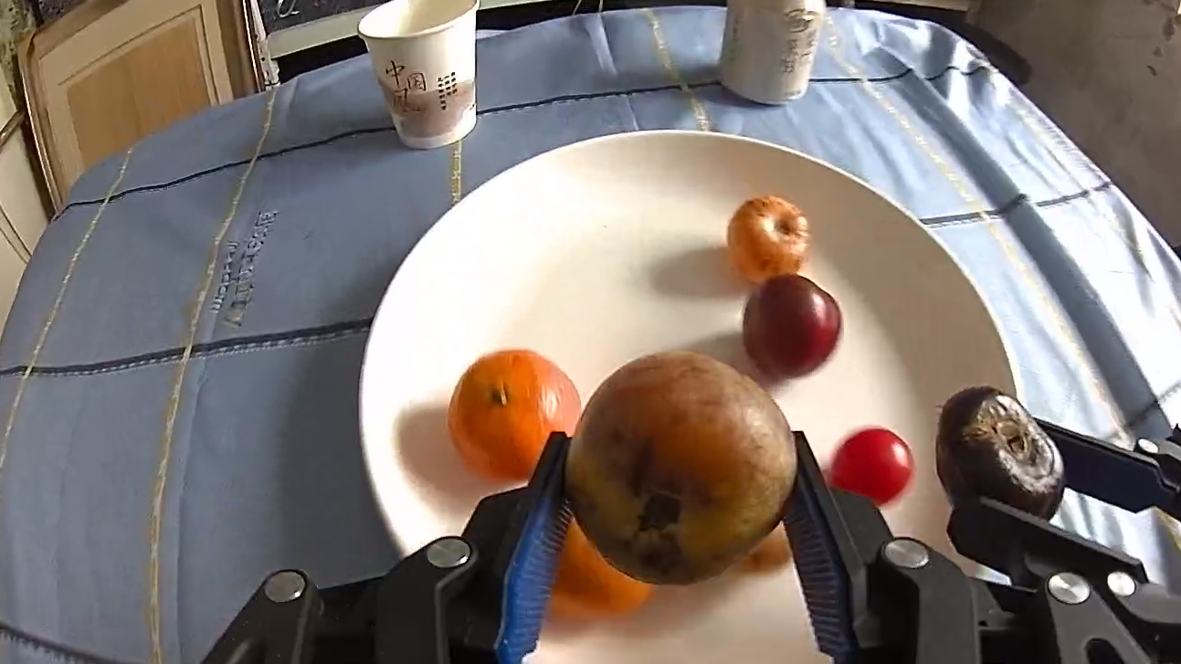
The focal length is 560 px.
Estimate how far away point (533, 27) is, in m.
0.408
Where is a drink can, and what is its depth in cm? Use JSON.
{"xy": [772, 31], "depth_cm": 32.5}
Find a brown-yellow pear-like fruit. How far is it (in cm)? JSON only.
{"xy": [680, 467], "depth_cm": 9.2}
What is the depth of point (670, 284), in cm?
25.4
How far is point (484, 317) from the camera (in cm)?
22.5
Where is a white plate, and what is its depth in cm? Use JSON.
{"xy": [591, 255], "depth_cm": 25.7}
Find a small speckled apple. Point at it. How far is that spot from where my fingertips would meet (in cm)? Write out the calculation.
Where the fingertips would meet: at (674, 455), depth ~ 13.1 cm
Small speckled apple: at (767, 237), depth ~ 23.8 cm
Forward = object depth - fingertip depth = 23.8 - 13.1 = 10.7 cm
Right of the fingertips ~ 4.0 cm
Down from the fingertips ~ -6.5 cm
Distance = sqrt(forward**2 + right**2 + down**2) = sqrt(10.7**2 + 4.0**2 + (-6.5)**2) = 13.1 cm
